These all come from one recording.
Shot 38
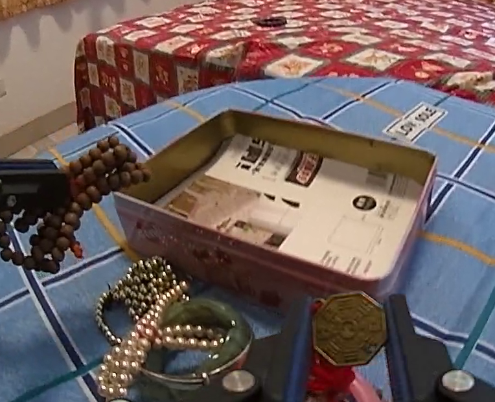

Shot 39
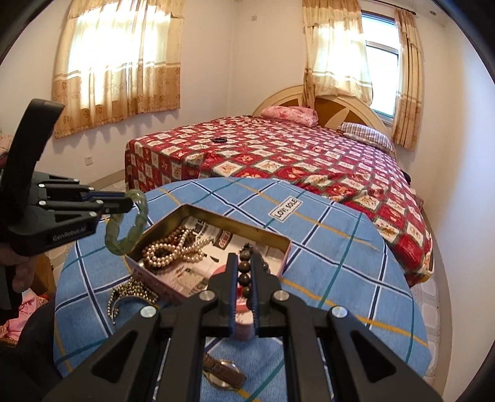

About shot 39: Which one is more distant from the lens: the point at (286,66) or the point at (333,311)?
the point at (286,66)

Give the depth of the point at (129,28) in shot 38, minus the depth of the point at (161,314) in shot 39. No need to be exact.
99 cm

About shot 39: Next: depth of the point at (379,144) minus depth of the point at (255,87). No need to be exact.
-85 cm

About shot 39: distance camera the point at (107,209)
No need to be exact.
15 cm

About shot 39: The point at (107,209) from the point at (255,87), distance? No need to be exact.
272 cm

